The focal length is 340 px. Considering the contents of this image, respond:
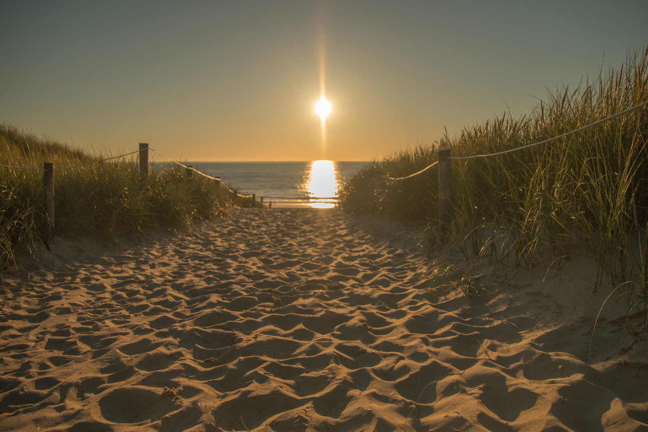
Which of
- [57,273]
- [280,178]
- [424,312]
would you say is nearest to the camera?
[424,312]

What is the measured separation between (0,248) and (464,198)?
4948 mm

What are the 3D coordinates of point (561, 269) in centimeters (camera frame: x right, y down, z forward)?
(192, 43, 275)

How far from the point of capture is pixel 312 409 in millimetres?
1765

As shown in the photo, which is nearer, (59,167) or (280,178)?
(59,167)

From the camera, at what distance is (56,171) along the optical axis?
509 centimetres

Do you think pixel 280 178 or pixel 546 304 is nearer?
pixel 546 304

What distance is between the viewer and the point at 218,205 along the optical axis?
8891 millimetres

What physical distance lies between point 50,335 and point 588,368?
3.51 metres

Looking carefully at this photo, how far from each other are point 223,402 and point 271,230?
560 centimetres

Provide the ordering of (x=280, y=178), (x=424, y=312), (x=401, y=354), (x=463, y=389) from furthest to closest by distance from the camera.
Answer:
(x=280, y=178), (x=424, y=312), (x=401, y=354), (x=463, y=389)

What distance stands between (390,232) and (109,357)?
4762mm

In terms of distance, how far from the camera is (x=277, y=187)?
139 ft

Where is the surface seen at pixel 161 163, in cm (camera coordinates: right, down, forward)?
(-363, -118, 759)

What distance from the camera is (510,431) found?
1.55m

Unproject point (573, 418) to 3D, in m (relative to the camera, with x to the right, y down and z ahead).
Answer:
(1.15, 0.93, 1.57)

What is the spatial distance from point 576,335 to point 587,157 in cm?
155

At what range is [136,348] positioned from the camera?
236 centimetres

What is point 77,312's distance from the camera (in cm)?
292

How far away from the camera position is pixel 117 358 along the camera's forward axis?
221cm

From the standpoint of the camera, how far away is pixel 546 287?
2717 millimetres

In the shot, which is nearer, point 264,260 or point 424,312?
point 424,312

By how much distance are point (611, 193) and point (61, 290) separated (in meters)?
4.71
